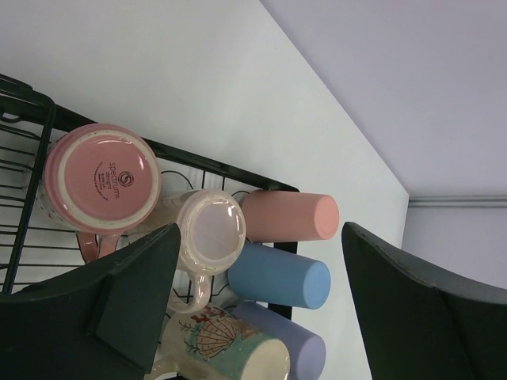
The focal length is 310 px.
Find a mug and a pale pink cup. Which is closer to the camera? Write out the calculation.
Mug: at (210, 344), depth ≈ 33.0 cm
Pale pink cup: at (99, 188), depth ≈ 23.0 cm
Compare the depths: 23.0 < 33.0
Closer: pale pink cup
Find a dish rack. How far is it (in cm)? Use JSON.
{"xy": [40, 249], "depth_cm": 30.5}
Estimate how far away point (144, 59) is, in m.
0.404
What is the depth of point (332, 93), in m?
0.723
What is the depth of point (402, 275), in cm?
8.4
